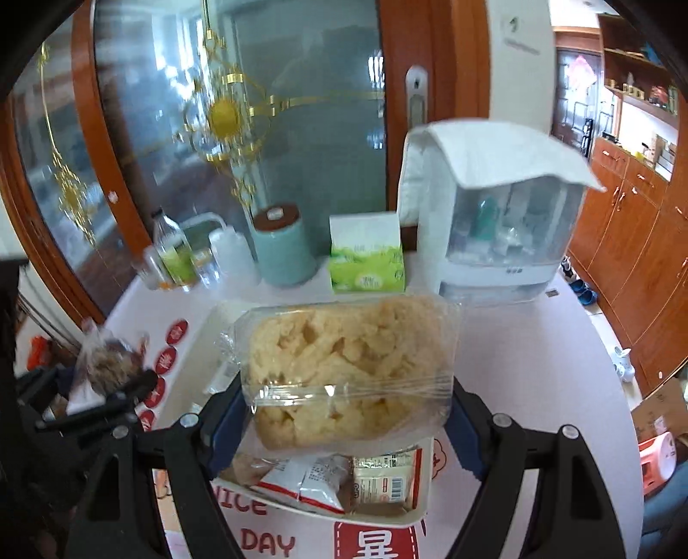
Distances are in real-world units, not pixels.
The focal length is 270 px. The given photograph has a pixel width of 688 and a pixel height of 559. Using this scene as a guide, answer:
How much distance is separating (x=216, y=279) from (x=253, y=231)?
0.576ft

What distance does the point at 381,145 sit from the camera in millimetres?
426

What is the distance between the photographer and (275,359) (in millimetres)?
95

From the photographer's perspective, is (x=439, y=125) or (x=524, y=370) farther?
(x=524, y=370)

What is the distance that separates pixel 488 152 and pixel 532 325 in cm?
31.3

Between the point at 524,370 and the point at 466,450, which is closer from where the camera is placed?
the point at 466,450

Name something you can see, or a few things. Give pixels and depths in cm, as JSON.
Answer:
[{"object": "red-and-white sachet", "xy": [310, 482], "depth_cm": 19.7}]

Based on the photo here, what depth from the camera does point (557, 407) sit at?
273mm

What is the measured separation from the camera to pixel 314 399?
91 millimetres

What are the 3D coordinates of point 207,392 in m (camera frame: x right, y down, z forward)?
(-0.190, 0.133, 0.308)

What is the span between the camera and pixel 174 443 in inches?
2.31

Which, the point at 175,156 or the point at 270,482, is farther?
the point at 175,156

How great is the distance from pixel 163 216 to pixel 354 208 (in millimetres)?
403

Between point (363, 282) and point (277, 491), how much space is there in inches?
13.51

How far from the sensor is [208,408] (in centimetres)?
8.0

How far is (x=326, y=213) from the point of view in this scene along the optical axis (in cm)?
53.2

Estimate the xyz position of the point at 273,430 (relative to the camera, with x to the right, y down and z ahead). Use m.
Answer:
(-0.028, 0.053, 0.091)

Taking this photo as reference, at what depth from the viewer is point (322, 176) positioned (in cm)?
47.1
